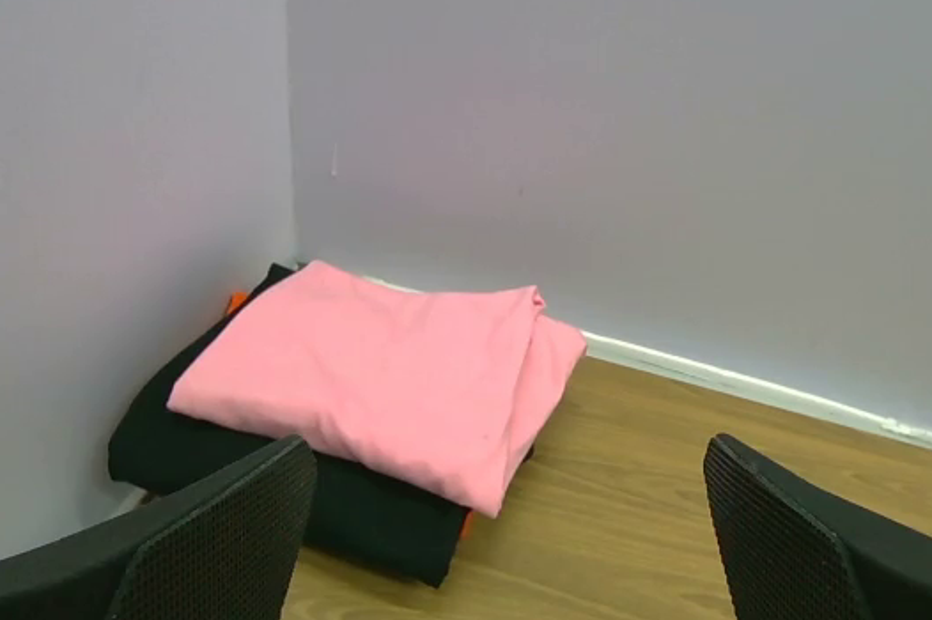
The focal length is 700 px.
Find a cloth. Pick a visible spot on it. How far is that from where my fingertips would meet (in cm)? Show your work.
Where the fingertips would meet: pixel (504, 452), depth ≈ 14.9 cm
Cloth: pixel (433, 390), depth ≈ 47.4 cm
Forward = object depth − fingertip depth = 47.4 − 14.9 = 32.5 cm
Right of the fingertips ≈ -6.3 cm
Down from the fingertips ≈ -0.1 cm
Distance = √(forward² + right² + down²) = √(32.5² + (-6.3)² + (-0.1)²) = 33.1 cm
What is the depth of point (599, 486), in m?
0.546
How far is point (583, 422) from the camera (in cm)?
59.5
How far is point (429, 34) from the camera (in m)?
0.550
